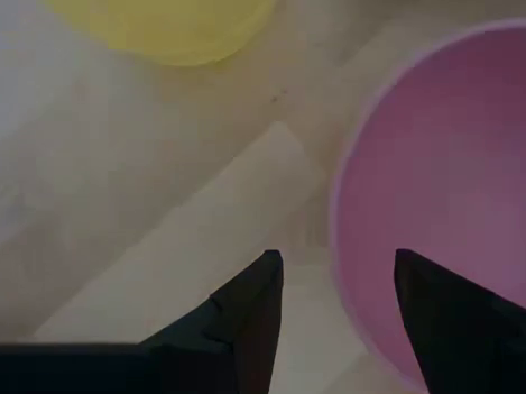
To line up with the light pink bowl located at <500, 179>, the gripper should sidestep right.
If the robot picked up the yellow bowl located at <182, 29>, it would carry it to the light pink bowl located at <500, 179> by moving it to the right in the frame.
Gripper direction (vertical, image) to get closer to the yellow bowl located at <182, 29>: up.
